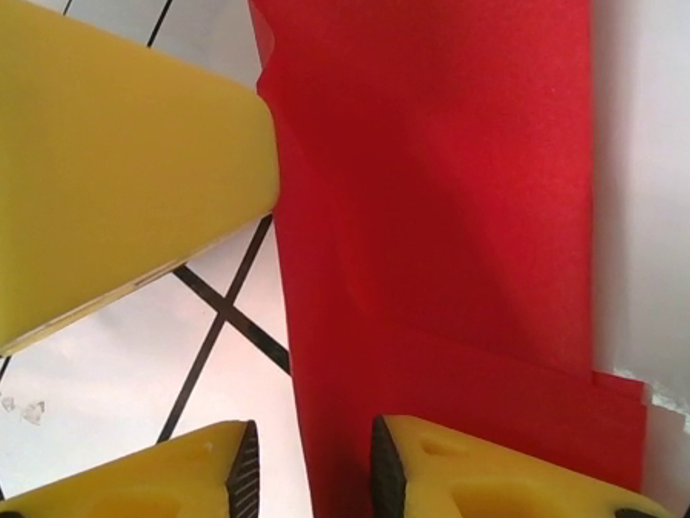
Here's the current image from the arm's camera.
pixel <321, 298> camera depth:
117 mm
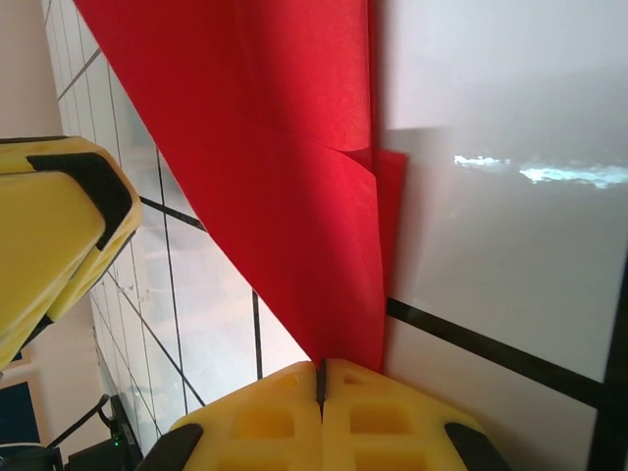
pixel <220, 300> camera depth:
160 mm
